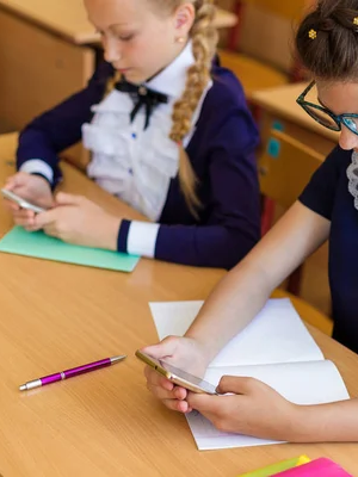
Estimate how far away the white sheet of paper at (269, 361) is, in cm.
125.8
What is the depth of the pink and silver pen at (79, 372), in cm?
115.5
